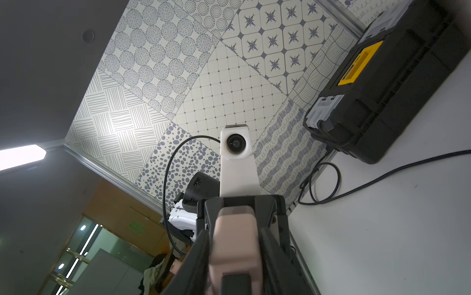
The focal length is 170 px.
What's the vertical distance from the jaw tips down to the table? 37.7 centimetres
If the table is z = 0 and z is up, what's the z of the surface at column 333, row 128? 16.4 centimetres
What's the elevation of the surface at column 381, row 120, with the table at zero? 7.6 centimetres
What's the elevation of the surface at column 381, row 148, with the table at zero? 2.2 centimetres
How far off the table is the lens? 41.8 centimetres
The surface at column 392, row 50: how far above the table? 16.3 centimetres
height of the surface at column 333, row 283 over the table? 0.0 centimetres
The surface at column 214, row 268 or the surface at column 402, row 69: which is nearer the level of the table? the surface at column 402, row 69
